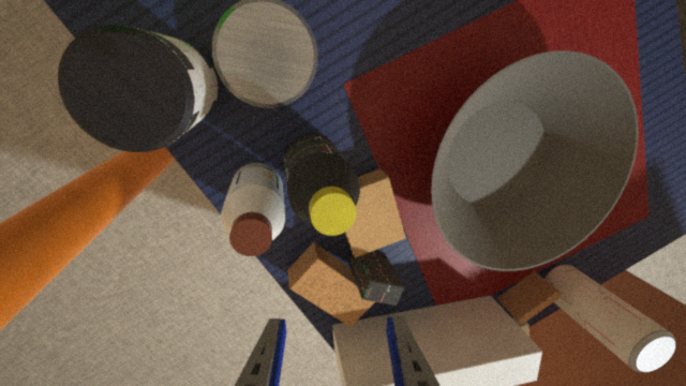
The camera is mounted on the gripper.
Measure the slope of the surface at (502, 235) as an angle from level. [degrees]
55
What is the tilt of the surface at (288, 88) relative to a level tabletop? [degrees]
0
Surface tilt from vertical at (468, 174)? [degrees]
90
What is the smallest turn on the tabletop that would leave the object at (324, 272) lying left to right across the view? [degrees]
43
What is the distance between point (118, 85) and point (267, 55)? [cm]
11.6
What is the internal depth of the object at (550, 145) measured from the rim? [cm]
6.5
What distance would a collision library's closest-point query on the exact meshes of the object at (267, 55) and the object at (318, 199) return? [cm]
3.5
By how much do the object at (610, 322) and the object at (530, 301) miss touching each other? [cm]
1.0
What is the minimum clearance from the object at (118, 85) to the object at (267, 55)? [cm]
0.5
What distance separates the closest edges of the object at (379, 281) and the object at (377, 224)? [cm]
0.6
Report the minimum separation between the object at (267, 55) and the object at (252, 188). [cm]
5.7
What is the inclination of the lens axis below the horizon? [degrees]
67
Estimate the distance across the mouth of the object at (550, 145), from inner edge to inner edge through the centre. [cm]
21.0
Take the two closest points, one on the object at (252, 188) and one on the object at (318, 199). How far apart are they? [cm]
0.8
